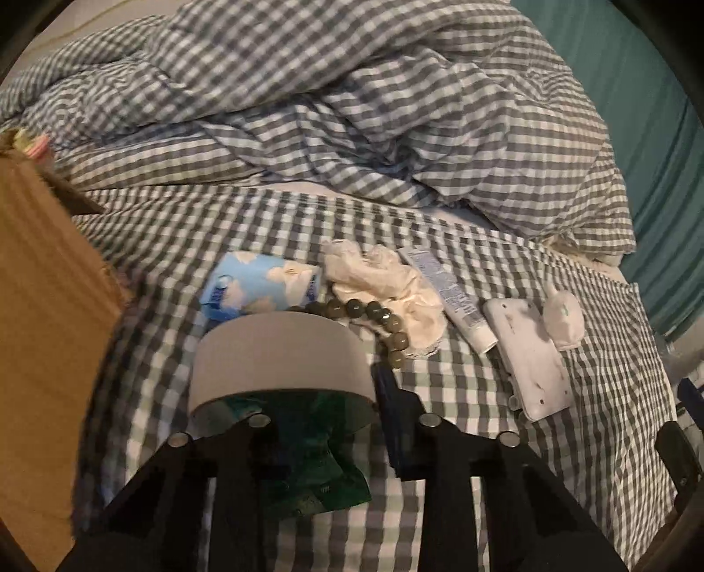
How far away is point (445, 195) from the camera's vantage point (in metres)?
0.244

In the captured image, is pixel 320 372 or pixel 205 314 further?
pixel 205 314

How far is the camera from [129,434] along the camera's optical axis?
0.351 feet

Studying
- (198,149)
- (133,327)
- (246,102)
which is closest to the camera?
(133,327)

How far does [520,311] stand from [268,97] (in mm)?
308

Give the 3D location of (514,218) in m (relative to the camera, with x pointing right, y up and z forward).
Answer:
(0.191, 0.092, 0.248)

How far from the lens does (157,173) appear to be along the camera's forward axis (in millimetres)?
234

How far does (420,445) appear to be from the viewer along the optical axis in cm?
7.2

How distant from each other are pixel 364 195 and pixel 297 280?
158mm

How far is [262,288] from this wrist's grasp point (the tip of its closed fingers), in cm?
7.4

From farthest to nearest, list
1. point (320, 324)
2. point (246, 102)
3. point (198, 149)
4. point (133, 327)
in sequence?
point (198, 149), point (246, 102), point (133, 327), point (320, 324)

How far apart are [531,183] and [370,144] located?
177mm

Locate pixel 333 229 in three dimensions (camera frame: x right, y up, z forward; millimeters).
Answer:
(-8, 65, 238)

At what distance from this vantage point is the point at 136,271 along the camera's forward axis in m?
0.174

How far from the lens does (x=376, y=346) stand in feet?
0.585

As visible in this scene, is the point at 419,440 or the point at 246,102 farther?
the point at 246,102

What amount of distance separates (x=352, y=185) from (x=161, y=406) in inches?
10.58

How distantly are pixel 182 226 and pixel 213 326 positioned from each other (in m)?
0.119

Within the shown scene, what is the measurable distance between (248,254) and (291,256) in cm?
4.0

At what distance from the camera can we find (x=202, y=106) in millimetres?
194

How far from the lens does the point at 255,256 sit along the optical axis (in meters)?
0.182

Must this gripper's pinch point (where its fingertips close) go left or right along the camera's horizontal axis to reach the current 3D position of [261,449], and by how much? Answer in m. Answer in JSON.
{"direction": "left", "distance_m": 0.024}

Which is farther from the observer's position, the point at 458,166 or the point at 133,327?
the point at 458,166

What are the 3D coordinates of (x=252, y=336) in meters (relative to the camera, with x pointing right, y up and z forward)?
(-0.030, -0.012, 0.088)

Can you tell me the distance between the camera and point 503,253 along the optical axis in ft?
0.835

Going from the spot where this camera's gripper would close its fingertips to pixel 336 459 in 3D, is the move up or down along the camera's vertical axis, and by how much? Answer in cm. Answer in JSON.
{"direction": "down", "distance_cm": 4.1}

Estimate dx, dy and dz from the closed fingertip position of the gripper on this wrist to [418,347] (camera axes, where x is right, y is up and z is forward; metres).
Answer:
(0.049, 0.006, 0.036)
